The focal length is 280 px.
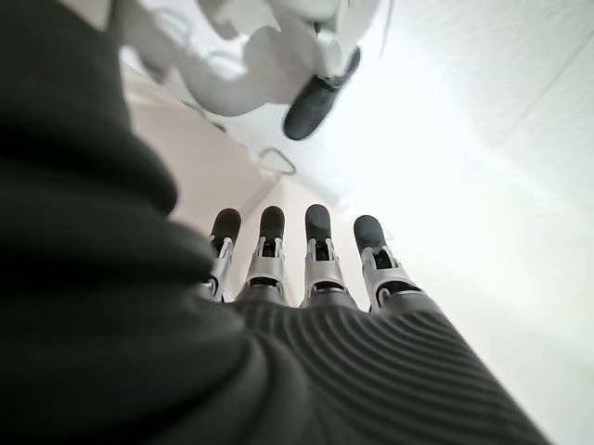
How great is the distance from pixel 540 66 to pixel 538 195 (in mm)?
207

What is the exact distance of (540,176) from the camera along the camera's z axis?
46.2 cm

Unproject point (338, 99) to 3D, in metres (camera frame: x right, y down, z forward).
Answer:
(0.113, -0.215, 0.485)

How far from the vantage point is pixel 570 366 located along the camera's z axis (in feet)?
1.519

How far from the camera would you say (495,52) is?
0.434 m

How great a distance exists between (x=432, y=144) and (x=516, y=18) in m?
0.221

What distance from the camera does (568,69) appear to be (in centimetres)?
42.5

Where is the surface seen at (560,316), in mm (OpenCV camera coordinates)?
(501, 165, 472)

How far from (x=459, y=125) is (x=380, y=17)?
219mm

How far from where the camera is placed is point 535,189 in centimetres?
46.6

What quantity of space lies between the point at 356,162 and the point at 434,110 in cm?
14.6

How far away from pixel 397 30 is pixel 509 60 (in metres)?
0.182

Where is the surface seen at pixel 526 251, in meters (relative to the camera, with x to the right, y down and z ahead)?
(0.443, 0.051, 0.481)

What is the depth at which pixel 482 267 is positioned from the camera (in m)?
0.499

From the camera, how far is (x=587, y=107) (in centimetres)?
43.3

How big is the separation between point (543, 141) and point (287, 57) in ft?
1.468

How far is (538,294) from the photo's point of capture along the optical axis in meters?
0.480

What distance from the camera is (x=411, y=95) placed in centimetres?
46.2
